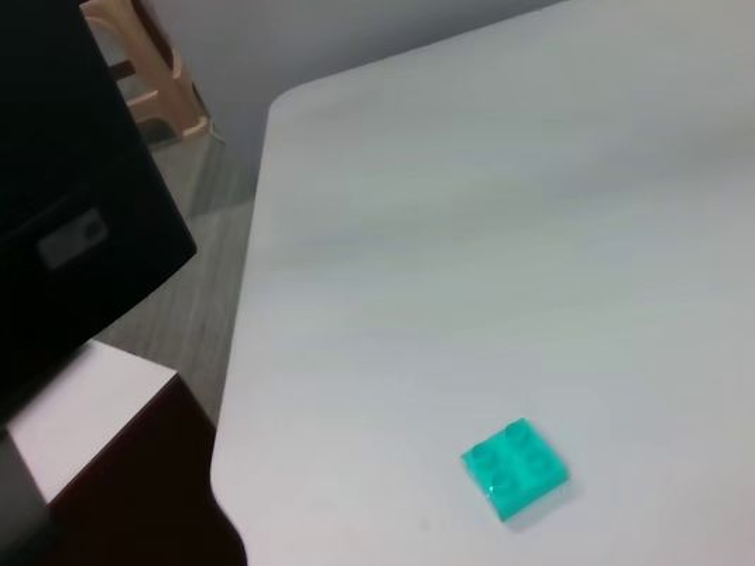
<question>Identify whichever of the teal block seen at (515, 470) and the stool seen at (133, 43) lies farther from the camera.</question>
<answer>stool</answer>
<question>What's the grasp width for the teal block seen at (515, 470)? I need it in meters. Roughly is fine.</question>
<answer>0.03</answer>
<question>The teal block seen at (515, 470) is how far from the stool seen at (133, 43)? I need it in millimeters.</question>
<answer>2272</answer>
